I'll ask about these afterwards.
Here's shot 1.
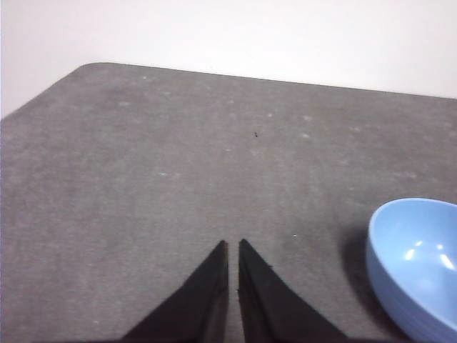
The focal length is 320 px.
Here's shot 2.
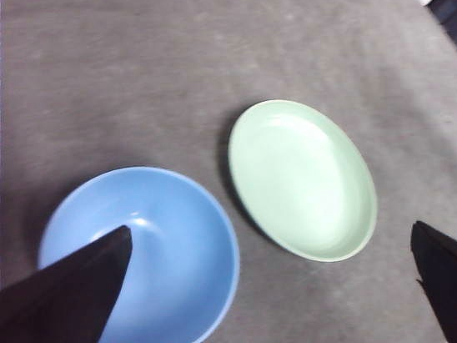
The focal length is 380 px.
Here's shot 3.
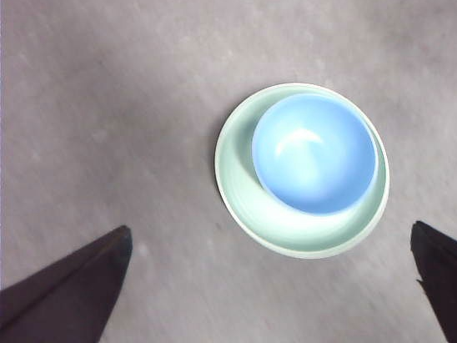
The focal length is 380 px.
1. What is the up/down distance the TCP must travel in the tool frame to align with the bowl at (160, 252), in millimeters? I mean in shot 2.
In the gripper's frame, the bowl at (160, 252) sits relative to its pointing line, up or down, at 129 millimetres down.
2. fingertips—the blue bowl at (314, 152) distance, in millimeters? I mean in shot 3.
Measured at the fingertips, my distance to the blue bowl at (314, 152) is 342 millimetres.
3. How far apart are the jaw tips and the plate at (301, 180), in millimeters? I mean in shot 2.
The distance separating the plate at (301, 180) from the fingertips is 334 millimetres.
